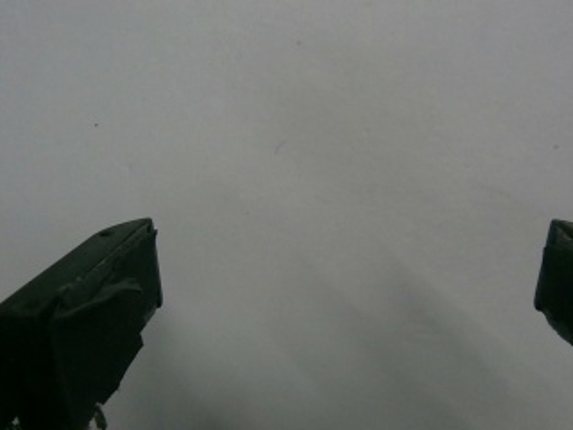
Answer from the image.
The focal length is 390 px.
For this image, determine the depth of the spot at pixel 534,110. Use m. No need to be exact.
Maybe 0.15 m.
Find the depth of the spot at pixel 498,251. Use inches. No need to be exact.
Somewhere near 5 in.
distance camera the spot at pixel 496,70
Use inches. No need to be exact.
It's 6 in away.
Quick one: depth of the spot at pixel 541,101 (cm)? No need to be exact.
It's 15 cm away.
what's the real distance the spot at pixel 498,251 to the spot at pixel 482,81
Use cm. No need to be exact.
roughly 7 cm
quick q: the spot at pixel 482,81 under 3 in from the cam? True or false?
false
